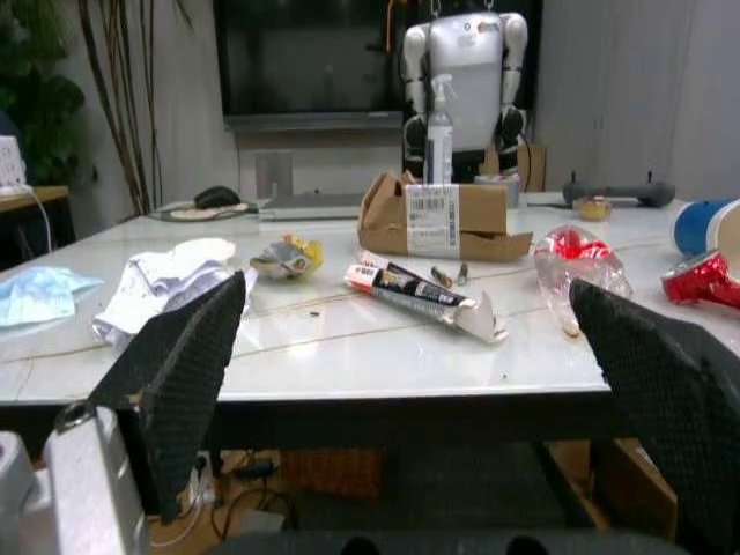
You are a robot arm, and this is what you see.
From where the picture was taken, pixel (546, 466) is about 49.2 inches away.
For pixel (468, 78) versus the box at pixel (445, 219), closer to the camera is the box at pixel (445, 219).
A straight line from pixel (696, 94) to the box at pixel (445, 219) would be 39.8 inches long.
